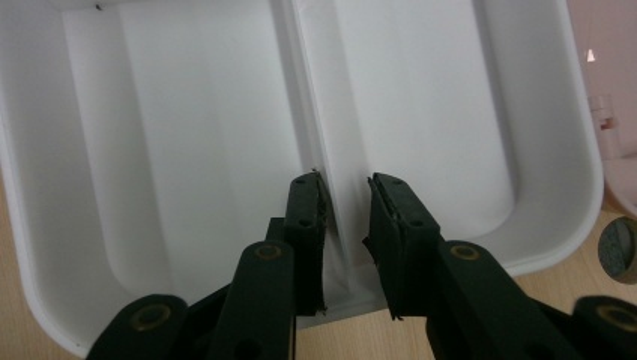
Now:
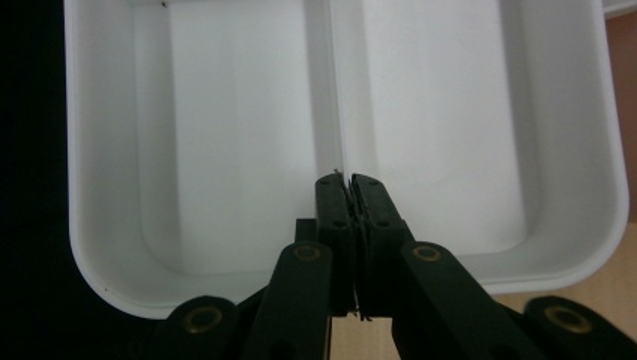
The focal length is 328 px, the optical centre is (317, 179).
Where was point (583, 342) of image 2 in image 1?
on the gripper
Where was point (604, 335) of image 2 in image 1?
on the gripper
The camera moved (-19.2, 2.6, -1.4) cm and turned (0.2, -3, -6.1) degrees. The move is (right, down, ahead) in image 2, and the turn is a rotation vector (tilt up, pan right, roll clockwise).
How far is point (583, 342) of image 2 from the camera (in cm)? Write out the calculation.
Match in image 1: it moves with the camera, so can't triangulate
Depth by eye ≈ 5.0 cm
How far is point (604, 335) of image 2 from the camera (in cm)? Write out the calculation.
Match in image 1: it moves with the camera, so can't triangulate
Depth by eye ≈ 5.0 cm
